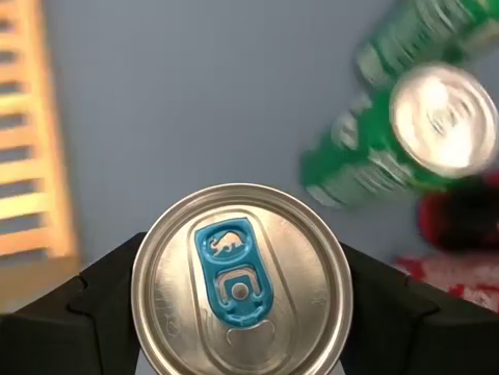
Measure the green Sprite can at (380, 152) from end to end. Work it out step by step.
Actual size: about 12.4 cm
Edges: (307, 190), (490, 98)
Size in pixels = sqrt((490 - 307)^2 + (190 - 98)^2) = 205 px
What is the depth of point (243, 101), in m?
0.285
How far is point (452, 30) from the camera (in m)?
0.204
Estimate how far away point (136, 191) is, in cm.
26.8
